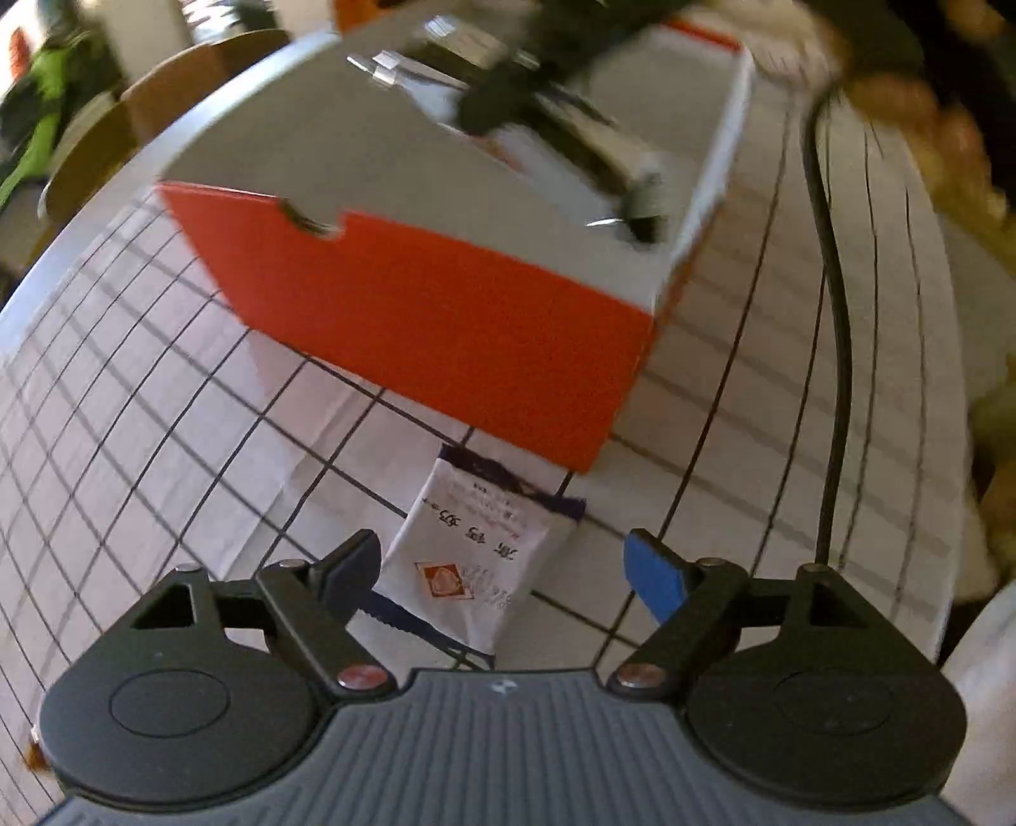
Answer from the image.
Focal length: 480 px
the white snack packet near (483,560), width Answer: 2.3 inches.
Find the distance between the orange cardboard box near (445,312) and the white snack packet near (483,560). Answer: 3.9 inches.
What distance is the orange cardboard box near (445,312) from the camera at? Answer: 5.5 inches.
